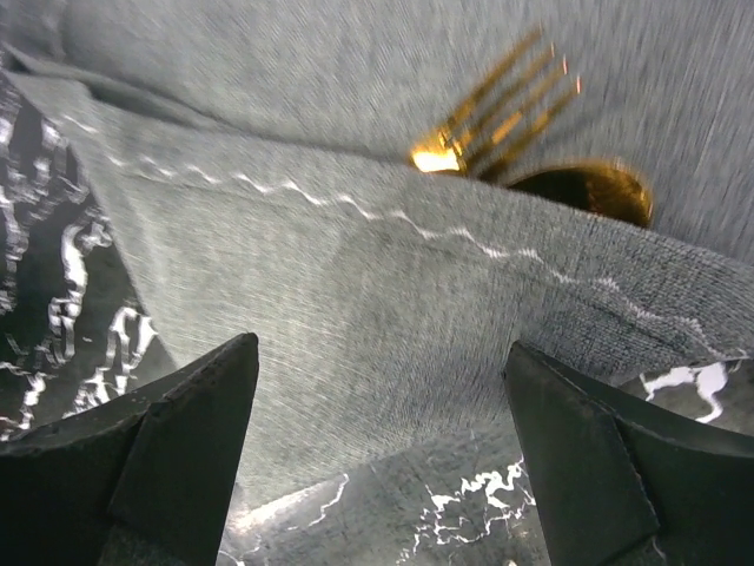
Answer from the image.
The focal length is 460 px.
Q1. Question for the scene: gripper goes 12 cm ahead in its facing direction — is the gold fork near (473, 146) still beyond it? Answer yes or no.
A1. no

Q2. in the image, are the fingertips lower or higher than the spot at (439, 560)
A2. higher

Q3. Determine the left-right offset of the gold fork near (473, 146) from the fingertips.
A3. right 3.3 cm

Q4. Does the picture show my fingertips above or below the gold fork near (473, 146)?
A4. below

